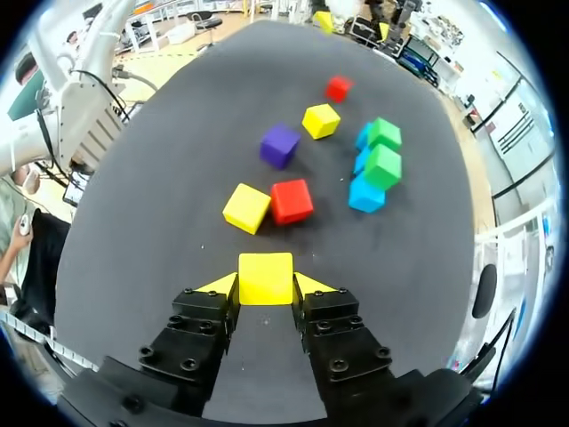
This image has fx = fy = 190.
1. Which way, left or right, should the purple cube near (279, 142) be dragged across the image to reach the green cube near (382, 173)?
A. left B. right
B
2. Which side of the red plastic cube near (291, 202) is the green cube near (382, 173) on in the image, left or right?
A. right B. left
A
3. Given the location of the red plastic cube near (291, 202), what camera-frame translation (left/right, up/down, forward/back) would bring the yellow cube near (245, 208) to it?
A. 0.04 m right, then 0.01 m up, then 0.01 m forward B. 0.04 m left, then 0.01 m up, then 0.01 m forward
A
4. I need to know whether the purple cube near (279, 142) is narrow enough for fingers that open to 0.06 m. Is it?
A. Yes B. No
A
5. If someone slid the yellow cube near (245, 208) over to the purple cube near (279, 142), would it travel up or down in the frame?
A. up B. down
A
